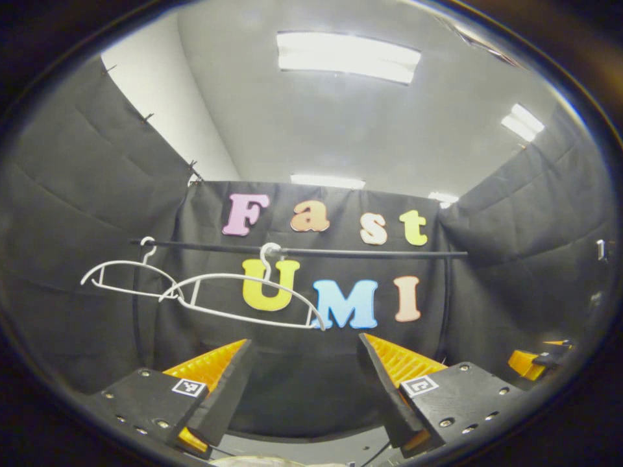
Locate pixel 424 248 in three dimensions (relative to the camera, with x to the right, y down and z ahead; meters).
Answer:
(0.782, 0.116, 1.275)

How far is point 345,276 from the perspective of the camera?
3.799 ft

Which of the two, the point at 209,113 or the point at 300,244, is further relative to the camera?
the point at 209,113

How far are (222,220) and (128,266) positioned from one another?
71.5cm

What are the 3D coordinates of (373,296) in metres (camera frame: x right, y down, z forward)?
(0.360, 0.408, 1.109)

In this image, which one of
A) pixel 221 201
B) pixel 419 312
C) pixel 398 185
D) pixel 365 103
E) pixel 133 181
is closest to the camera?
pixel 133 181

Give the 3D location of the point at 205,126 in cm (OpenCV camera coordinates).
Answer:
(-121.5, -143.0, 187.4)

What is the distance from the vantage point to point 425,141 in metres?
2.138

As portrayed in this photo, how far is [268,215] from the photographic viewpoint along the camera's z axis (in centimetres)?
133.9

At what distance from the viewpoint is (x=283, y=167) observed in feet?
10.553

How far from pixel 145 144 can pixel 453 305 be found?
7.321 feet

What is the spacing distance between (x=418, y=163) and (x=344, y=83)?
175.6 centimetres

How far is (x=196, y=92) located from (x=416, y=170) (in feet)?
10.571

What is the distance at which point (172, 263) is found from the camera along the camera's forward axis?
1061 millimetres

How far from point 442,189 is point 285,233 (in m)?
3.304

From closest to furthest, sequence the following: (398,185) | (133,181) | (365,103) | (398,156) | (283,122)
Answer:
(133,181), (365,103), (283,122), (398,156), (398,185)

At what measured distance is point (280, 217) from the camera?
1.334 m

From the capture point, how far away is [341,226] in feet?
4.312

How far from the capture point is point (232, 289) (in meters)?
1.068

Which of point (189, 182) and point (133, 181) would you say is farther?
point (189, 182)

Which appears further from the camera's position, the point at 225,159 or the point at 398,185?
the point at 398,185

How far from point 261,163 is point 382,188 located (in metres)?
2.175

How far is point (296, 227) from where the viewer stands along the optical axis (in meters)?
1.298
